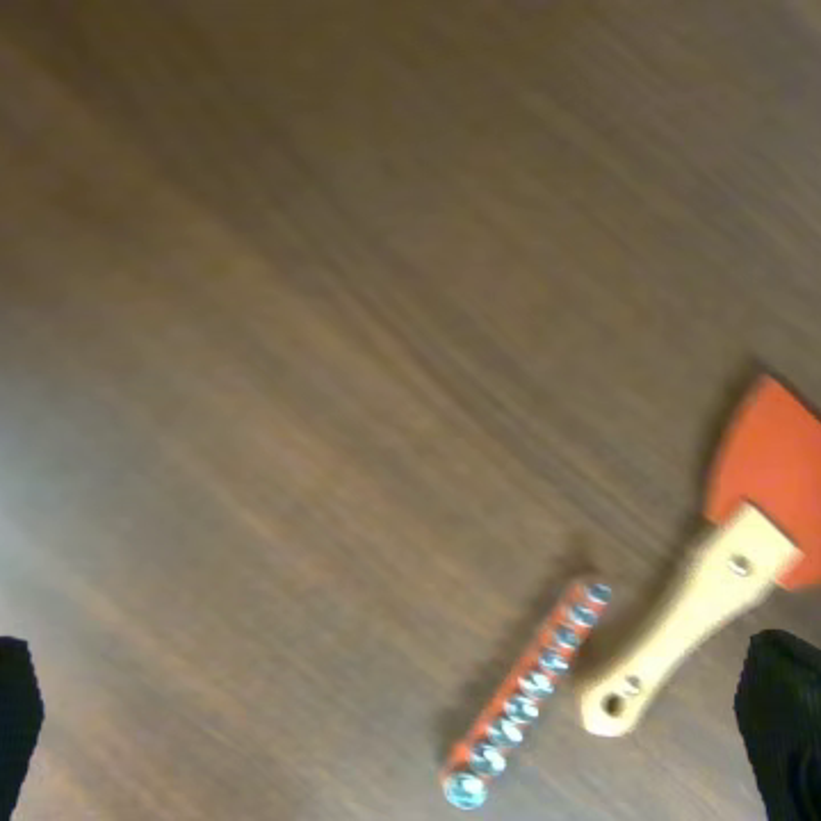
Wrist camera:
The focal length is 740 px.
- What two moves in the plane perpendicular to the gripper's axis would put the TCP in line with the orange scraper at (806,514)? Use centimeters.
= right: 19.6 / down: 12.6
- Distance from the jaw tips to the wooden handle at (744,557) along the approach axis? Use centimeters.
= 21.4
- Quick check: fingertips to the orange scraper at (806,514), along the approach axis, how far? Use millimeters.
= 223
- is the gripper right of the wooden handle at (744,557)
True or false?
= False.
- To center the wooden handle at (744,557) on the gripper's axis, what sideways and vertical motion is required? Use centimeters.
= right: 16.6 / down: 14.4
